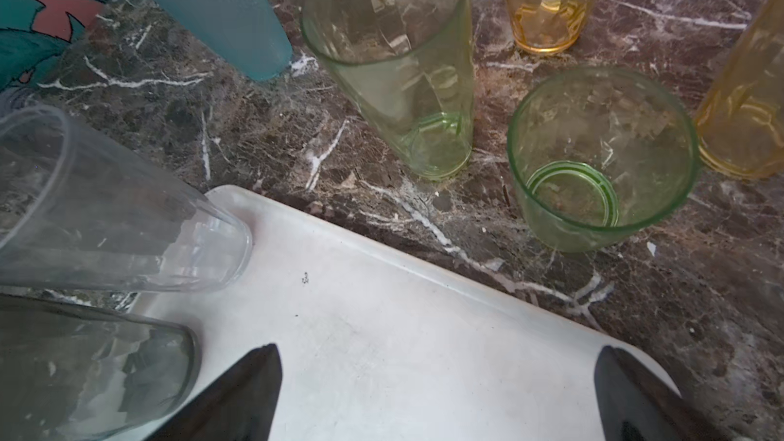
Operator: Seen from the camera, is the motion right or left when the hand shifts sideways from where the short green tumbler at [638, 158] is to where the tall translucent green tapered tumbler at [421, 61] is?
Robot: left
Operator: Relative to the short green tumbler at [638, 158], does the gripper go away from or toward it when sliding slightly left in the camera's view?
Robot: away from
